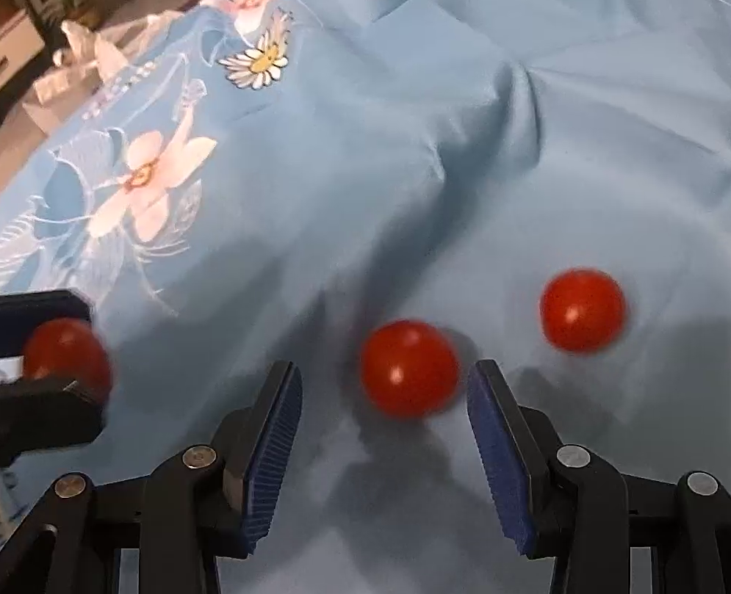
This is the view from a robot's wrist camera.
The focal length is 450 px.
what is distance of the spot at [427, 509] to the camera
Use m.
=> 0.131 m.
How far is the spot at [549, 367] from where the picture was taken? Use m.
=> 0.144 m.
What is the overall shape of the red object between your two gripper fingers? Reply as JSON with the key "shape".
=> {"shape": "round"}
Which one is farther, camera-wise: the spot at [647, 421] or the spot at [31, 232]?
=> The spot at [31, 232].
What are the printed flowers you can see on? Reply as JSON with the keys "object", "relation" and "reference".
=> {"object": "printed flowers", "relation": "on", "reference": "blue cloth"}
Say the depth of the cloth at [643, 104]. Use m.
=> 0.153 m.
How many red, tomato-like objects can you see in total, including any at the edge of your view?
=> Three
